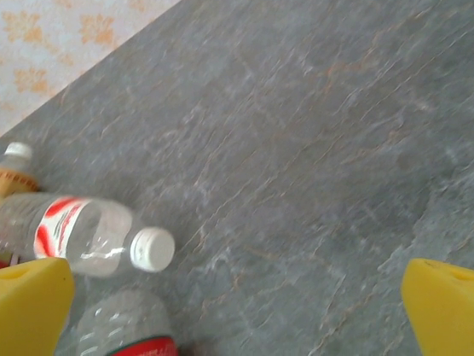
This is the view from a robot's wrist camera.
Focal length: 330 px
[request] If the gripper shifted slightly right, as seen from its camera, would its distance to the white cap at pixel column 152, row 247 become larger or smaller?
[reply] Larger.
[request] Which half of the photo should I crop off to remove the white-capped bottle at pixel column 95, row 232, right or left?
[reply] Left.
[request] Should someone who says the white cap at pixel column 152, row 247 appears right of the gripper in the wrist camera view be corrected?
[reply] Yes.
